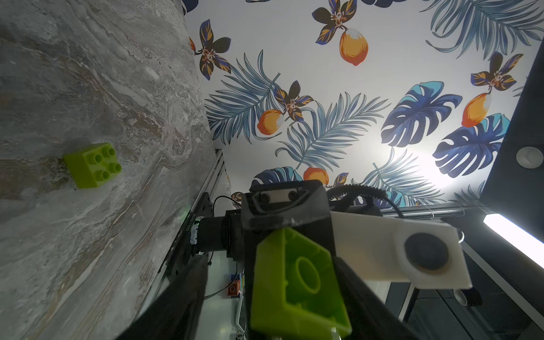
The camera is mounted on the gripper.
1. My fingers vs the lime green plastic brick located at (93, 164): how far apart, left to right (mm)?
Left 160 millimeters.
2. Measure how far the lime green plastic brick located at (93, 164) sits above or below the gripper's centerline in the wrist view. Give it in mm.
Up 6 millimeters.
3. How far must I push the gripper forward so the fingertips line up with the lime green plastic brick located at (93, 164) (mm)?
92 millimeters.
